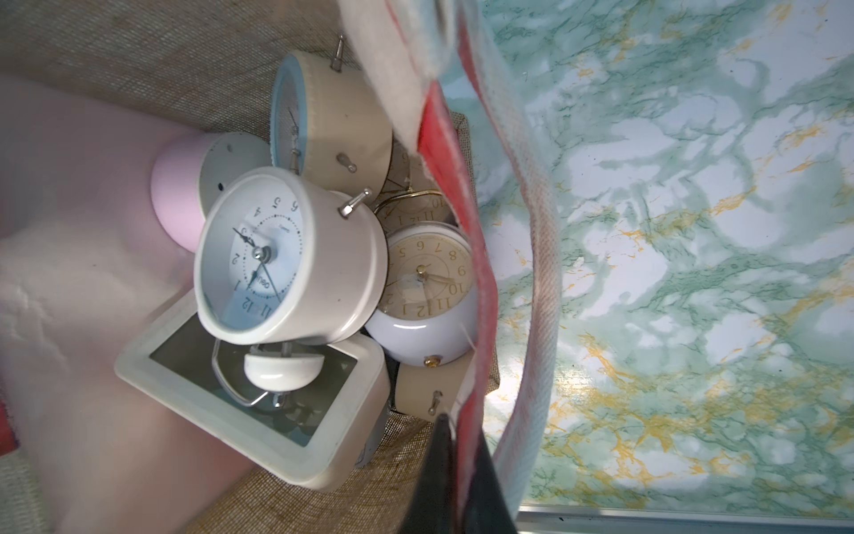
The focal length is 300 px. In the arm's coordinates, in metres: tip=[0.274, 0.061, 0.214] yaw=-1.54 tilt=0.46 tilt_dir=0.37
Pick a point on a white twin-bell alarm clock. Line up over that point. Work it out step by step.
White twin-bell alarm clock: at (277, 258)
Going straight down, the gripper lands at: (462, 348)
Error right in the image ≈ -0.085 m
Error up in the image ≈ 0.051 m
Image right, in the arm's axes = (cos(yaw), sin(yaw)) = (cos(-1.54), sin(-1.54)) = (0.031, -1.000)
Image up, in the arm's axes = (-sin(yaw), cos(yaw)) = (1.000, 0.031)
Move = error right × image right + error up × image up = -0.085 × (0.031, -1.000) + 0.051 × (1.000, 0.031) = (0.048, 0.087) m
Target = tip + move = (0.274, 0.061) + (0.048, 0.087) = (0.322, 0.148) m
Length of the move = √(0.048² + 0.087²) = 0.099 m
Lined up before moving (within 0.02 m)? 0.099 ≥ 0.02, so no
